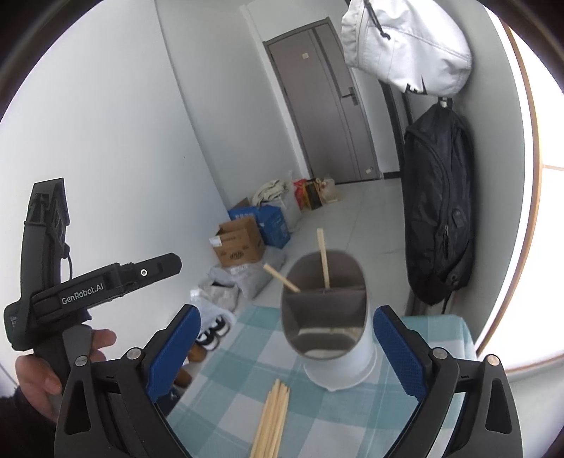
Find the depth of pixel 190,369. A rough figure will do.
841 millimeters
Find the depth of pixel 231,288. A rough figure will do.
1253 millimeters
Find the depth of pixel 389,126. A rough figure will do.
1877 millimeters
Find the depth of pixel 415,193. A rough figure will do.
384 millimeters
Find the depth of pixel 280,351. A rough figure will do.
363 millimeters
